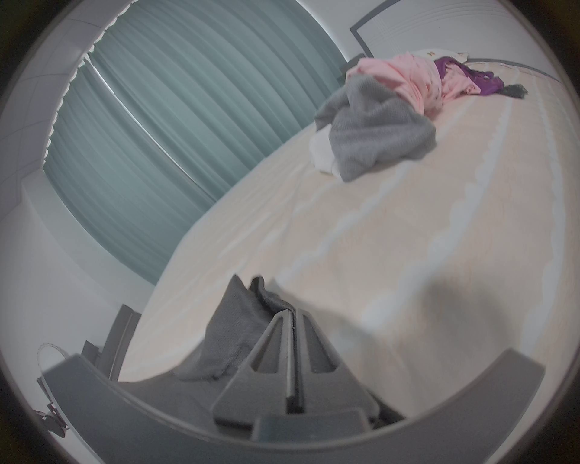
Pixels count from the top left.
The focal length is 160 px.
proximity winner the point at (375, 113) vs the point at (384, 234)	The point at (384, 234).
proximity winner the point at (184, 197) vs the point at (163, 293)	The point at (163, 293).
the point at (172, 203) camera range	126.4 cm.
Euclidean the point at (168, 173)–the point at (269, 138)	94.0 cm.
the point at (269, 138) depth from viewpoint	114.4 cm.
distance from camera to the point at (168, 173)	111.6 cm.
